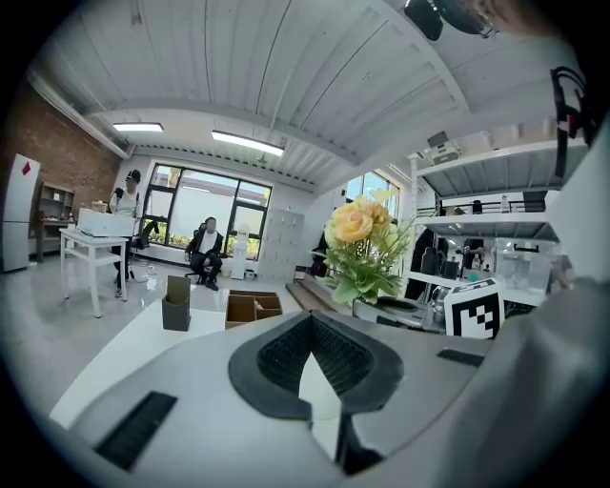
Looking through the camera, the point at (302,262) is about 13.4 ft away.
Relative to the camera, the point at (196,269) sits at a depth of 7.0 ft.
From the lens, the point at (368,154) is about 7.2 ft away.
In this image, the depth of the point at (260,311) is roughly 1.5 ft.
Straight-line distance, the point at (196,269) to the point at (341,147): 11.0 ft.
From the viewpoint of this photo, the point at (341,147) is 7.3 ft away.
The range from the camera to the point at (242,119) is 5.1 ft.
